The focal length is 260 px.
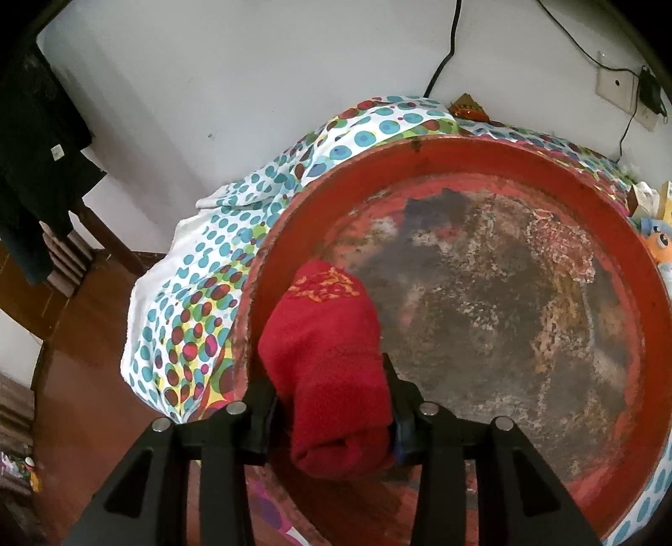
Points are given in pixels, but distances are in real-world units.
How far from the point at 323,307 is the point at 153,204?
962mm

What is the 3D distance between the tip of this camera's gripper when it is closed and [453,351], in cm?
6.9

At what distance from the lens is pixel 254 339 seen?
0.121 m

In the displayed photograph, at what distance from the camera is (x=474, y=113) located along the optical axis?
0.267 metres

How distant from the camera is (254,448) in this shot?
64 mm

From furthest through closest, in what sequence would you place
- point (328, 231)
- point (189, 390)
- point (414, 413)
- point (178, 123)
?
point (178, 123) > point (189, 390) > point (328, 231) > point (414, 413)

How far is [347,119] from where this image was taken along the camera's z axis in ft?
0.923

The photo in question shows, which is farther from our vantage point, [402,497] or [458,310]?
[458,310]

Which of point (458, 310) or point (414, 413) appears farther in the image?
point (458, 310)

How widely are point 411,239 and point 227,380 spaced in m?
0.159

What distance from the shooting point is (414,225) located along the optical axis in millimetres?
185

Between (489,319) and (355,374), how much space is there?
0.339ft

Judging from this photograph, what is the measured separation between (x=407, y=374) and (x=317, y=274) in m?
0.072

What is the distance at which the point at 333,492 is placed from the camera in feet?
0.312

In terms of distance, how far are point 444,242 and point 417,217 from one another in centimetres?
3.2

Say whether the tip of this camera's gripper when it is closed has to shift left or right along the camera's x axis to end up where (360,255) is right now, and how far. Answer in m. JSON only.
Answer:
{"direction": "right", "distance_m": 0.020}

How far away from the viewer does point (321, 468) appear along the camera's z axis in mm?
66

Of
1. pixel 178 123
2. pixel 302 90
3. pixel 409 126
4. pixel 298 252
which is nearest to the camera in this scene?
pixel 298 252

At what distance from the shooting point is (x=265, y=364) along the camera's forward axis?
0.100 metres

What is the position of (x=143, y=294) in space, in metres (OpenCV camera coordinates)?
(-0.357, 0.008, 0.394)

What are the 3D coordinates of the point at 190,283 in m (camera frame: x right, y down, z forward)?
(-0.229, -0.011, 0.374)

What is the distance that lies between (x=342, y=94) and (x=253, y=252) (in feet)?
0.970

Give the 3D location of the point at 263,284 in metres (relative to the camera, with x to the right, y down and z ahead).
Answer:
(-0.038, -0.003, 0.141)

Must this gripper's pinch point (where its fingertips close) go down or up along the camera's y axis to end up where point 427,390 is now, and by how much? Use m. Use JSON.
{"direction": "down", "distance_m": 0.019}

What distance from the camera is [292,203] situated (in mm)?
169

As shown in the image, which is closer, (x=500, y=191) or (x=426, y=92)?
(x=500, y=191)

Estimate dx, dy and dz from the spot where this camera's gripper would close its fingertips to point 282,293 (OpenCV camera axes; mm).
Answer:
(-30, -32, 24)
